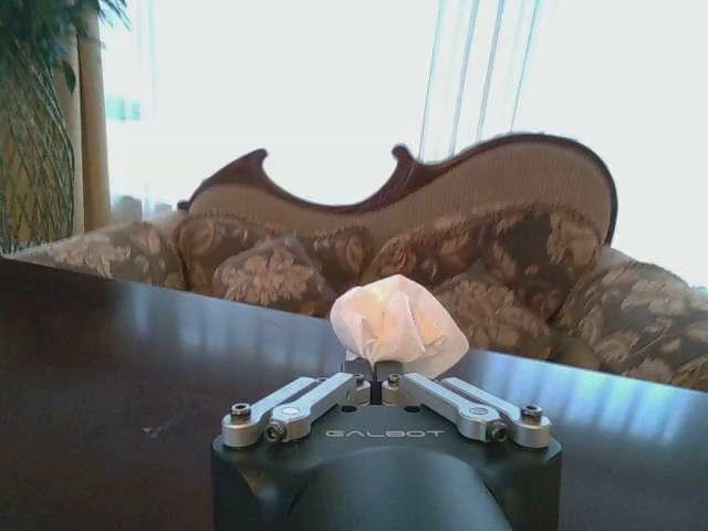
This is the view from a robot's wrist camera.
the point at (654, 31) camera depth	6 ft
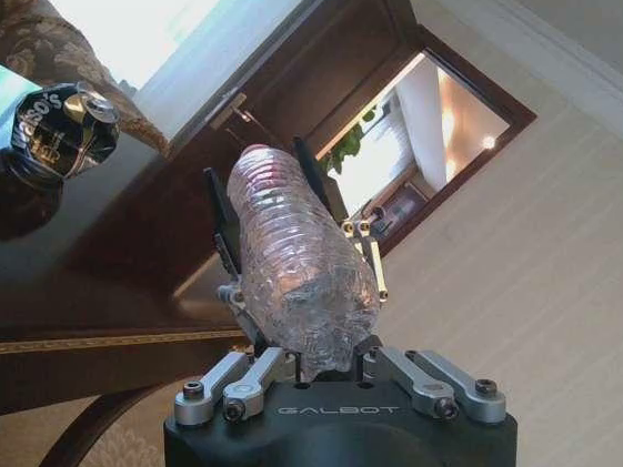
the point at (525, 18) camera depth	8 ft
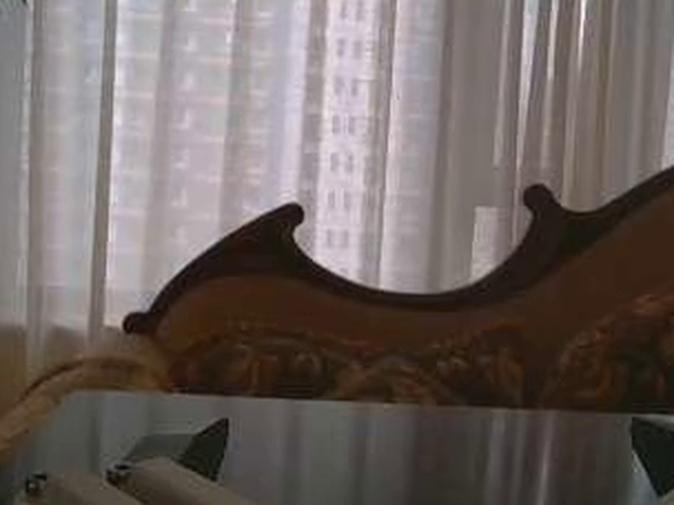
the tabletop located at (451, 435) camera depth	2 ft
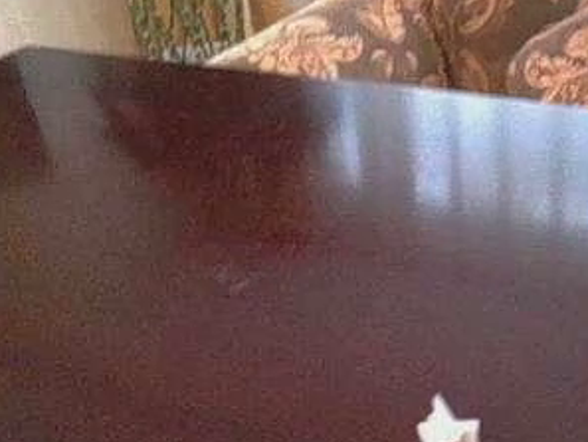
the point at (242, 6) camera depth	7 ft
